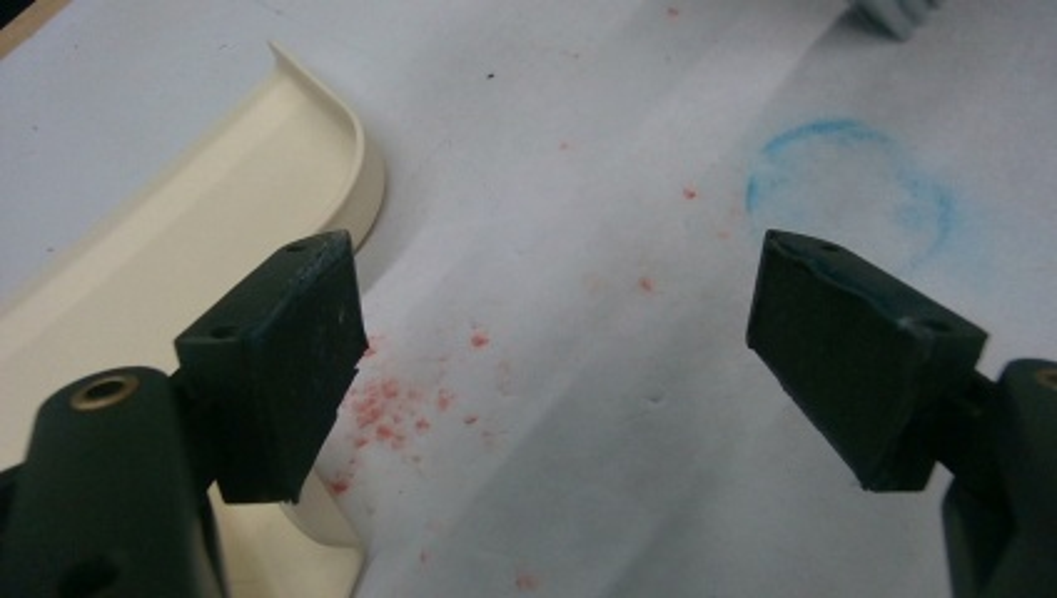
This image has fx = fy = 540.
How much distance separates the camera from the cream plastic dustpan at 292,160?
19.2 centimeters
